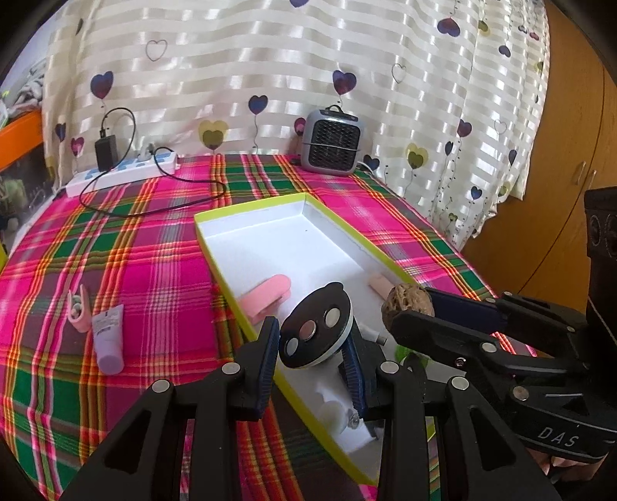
**Question:** Determine whether pixel [491, 200] is located at a distance greater than 38 centimeters from the camera.
**Answer:** Yes

**Question:** From the camera's point of view, which is nearer: pixel [498, 159] or pixel [270, 354]?
**Answer:** Pixel [270, 354]

**Question:** Distance from camera to pixel [427, 177] minus distance to pixel [348, 124]: what is it? A rough figure will do.
**Answer:** 22 centimeters

**Question:** Pixel [388, 117] is less than 20 centimeters from camera, true?
**Answer:** No

**Question:** How far back from the lens is pixel [366, 73]? A rough figure will do.
**Answer:** 40 centimeters

